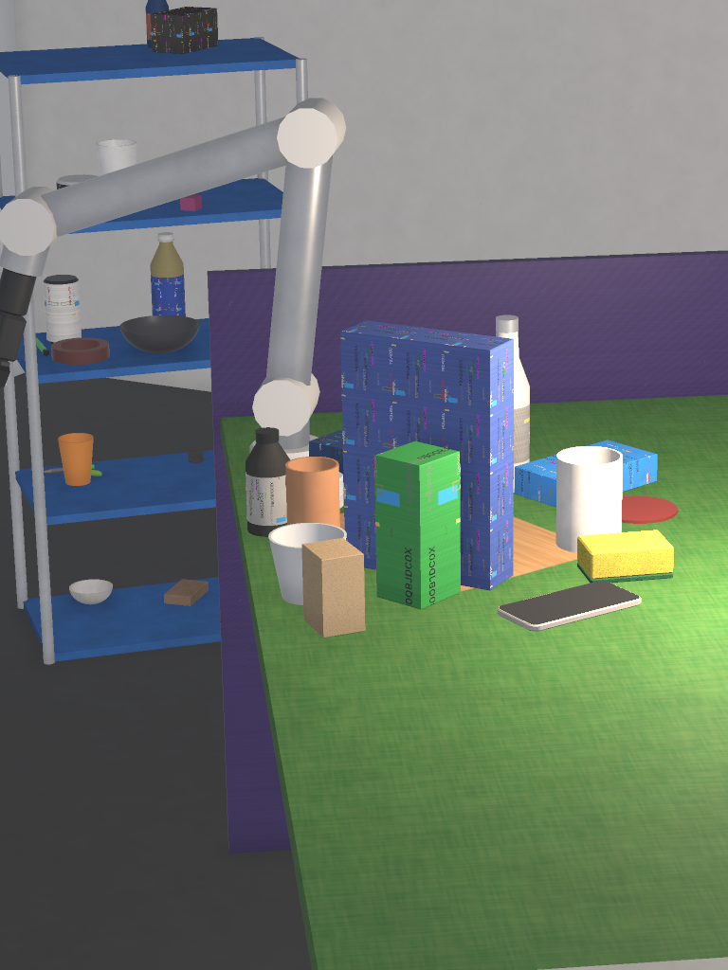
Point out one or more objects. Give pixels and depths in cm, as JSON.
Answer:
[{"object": "box", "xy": [435, 410], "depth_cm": 290.6}]

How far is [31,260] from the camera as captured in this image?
3.376 meters

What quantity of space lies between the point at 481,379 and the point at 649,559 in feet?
1.011

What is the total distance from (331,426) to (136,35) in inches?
113.00

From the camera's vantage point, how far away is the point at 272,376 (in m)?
3.356

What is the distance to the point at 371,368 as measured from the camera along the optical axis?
9.631 feet

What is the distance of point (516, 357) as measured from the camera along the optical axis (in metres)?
3.257

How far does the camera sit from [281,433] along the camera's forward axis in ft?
11.020

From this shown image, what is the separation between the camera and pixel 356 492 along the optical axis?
117.88 inches

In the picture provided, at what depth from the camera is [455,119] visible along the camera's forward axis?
5.865 m

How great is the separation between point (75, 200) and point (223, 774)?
1.199m

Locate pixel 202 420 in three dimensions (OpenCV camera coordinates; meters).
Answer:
(-0.401, -0.161, 6.173)

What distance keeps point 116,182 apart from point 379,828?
50.27 inches

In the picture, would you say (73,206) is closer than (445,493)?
No

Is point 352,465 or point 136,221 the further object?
point 136,221

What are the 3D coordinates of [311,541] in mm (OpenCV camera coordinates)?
(-62, 67, 2953)

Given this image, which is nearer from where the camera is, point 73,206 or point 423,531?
point 423,531

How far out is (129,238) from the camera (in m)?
6.409
